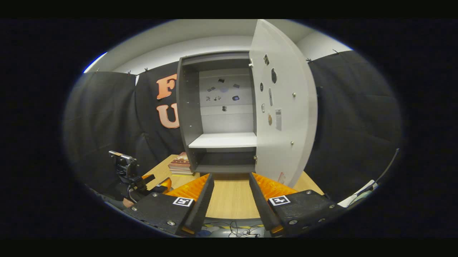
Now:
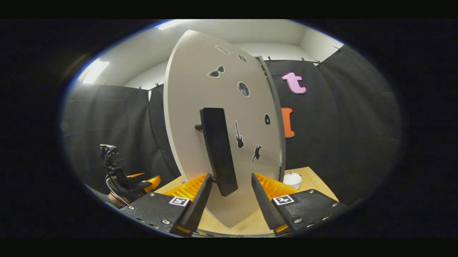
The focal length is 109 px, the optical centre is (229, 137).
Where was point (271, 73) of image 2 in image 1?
hidden
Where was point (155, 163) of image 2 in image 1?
[139, 147]
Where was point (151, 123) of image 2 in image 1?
[137, 106]
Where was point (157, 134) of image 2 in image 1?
[142, 117]
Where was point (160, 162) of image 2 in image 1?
[143, 146]
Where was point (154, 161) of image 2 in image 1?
[137, 146]
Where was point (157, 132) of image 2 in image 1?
[141, 116]
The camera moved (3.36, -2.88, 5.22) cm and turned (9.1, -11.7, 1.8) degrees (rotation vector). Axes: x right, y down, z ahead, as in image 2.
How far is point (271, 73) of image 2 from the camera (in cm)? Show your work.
Match in image 1: hidden, so can't triangulate
Estimated depth ~ 76.5 cm
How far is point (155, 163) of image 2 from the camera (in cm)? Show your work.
Match in image 1: (139, 147)
Lens distortion: too large to triangulate
Estimated depth ~ 107.6 cm
